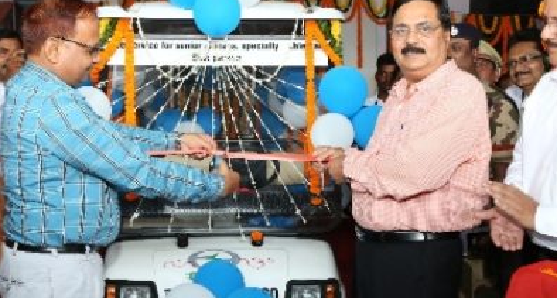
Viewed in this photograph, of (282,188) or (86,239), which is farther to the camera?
(282,188)

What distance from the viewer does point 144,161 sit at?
228 cm

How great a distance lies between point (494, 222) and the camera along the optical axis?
8.01ft

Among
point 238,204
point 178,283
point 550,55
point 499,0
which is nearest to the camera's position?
point 550,55

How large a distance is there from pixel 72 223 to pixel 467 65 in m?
2.28

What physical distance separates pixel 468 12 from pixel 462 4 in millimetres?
164

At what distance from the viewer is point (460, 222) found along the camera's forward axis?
2419mm

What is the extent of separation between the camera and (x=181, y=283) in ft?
8.59

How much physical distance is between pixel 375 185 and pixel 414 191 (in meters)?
0.13

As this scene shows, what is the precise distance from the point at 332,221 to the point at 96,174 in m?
1.16

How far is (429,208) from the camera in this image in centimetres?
239

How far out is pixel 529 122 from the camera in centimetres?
248

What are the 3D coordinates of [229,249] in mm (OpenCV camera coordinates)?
(-192, 395, 2849)

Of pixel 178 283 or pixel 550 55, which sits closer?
pixel 550 55

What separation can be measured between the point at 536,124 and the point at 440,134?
351 mm

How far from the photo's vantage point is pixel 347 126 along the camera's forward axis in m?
2.96

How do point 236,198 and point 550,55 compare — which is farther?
point 236,198

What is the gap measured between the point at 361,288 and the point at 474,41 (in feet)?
5.85

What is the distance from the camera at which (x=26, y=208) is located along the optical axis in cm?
228

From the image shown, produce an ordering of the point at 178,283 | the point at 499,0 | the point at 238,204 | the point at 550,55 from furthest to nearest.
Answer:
the point at 499,0
the point at 238,204
the point at 178,283
the point at 550,55

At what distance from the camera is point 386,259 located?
96.0 inches

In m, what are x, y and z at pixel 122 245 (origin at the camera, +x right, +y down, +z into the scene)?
(-0.65, 0.40, 2.96)

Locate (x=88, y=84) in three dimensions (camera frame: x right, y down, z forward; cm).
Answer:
(-89, -31, 337)
